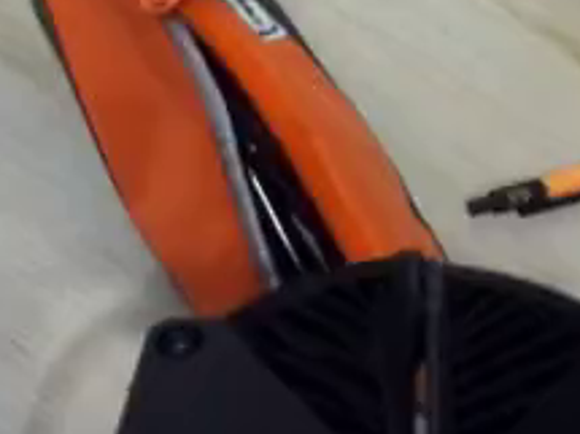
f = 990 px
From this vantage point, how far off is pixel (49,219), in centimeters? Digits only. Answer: 38.4
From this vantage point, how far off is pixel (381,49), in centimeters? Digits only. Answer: 39.9
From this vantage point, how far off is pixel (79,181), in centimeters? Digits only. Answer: 38.5
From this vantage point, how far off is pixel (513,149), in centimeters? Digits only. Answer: 40.2
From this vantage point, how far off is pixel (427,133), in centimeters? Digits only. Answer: 39.9
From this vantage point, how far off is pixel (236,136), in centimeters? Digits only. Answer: 29.1
